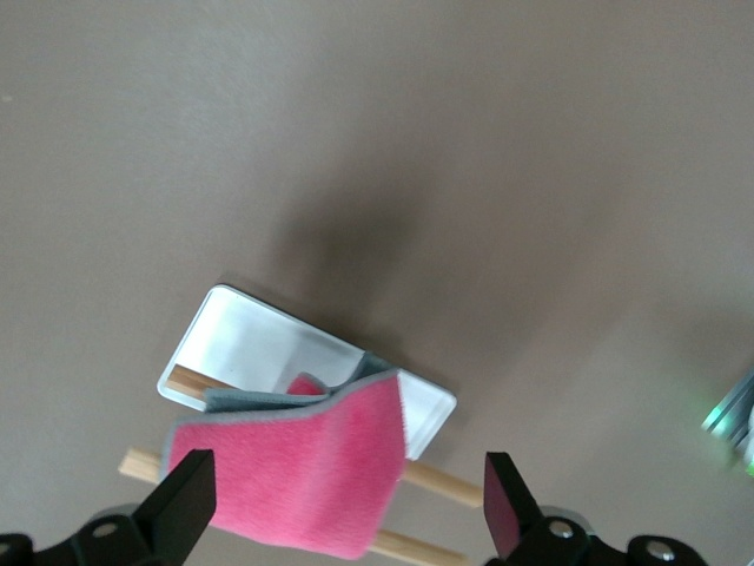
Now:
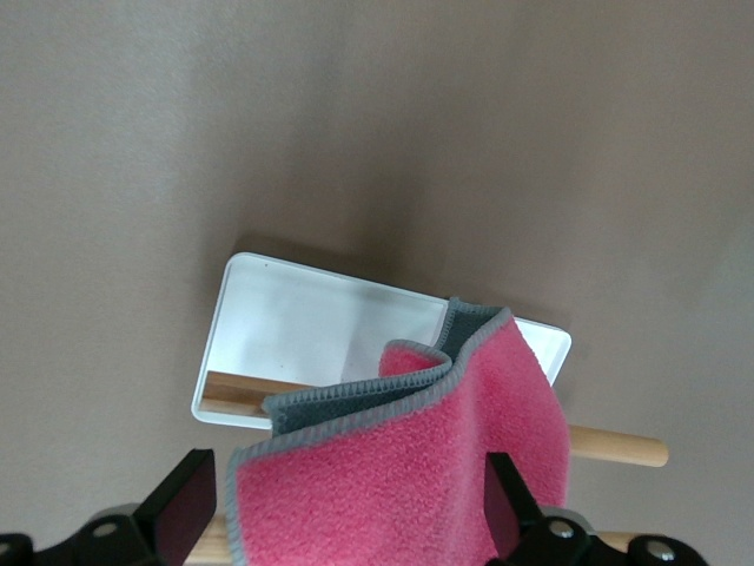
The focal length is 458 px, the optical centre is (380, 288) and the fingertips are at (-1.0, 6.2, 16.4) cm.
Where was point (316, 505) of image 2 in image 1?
[217, 460]
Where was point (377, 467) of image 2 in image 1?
[261, 447]
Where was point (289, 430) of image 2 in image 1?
[214, 411]
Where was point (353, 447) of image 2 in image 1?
[249, 431]
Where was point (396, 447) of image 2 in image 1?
[275, 438]
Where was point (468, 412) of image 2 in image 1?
[331, 429]
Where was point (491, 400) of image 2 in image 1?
[355, 427]
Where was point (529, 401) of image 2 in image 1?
[382, 434]
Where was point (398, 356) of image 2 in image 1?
[301, 383]
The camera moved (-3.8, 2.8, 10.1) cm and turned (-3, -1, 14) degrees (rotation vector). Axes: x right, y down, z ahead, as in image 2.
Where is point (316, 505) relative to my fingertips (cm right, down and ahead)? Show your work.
Match in image 1: (217, 460)
Lens distortion: small
Without the rotation = (217, 460) rotated by (3, 1, -14) degrees = (271, 465)
Disparity in x = 271 − 316 = -45 px
Pixels from centre = 271 − 380 = -109 px
Depth = (focal length × move right − pixels from centre × move ahead) / disparity = (458 × (-3.8) − (-109) × 10.1) / (-45) = (-1740.4 − (-1100.9)) / (-45) = -639.5 / (-45) = 14.2 cm
Right of the camera = (x − centre x) × depth / focal length = (316 − 380) × 14.2 / 458 = -2.0 cm
Down from the camera = (y − centre y) × depth / focal length = (505 − 288) × 14.2 / 458 = 6.7 cm
Offset = (right, down, depth) − fingertips = (-2.0, 6.7, 14.2) − (-1.0, 6.2, 16.4) = (-1.0, 0.5, -2.2) cm
Is that point where the fingertips would close? yes
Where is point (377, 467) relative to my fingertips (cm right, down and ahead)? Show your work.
Match in image 1: (261, 447)
Lens distortion: small
Without the rotation = (261, 447) rotated by (3, 1, -14) degrees = (310, 443)
Disparity in x = 310 − 377 = -67 px
Pixels from centre = 310 − 380 = -70 px
Depth = (focal length × move right − pixels from centre × move ahead) / disparity = (458 × (-3.8) − (-70) × 10.1) / (-67) = (-1740.4 − (-707)) / (-67) = -1033.4 / (-67) = 15.4 cm
Right of the camera = (x − centre x) × depth / focal length = (377 − 380) × 15.4 / 458 = -0.1 cm
Down from the camera = (y − centre y) × depth / focal length = (467 − 288) × 15.4 / 458 = 6.0 cm
Offset = (right, down, depth) − fingertips = (-0.1, 6.0, 15.4) − (-1.0, 6.2, 16.4) = (0.9, -0.2, -1.0) cm
Is that point where the fingertips would close? yes
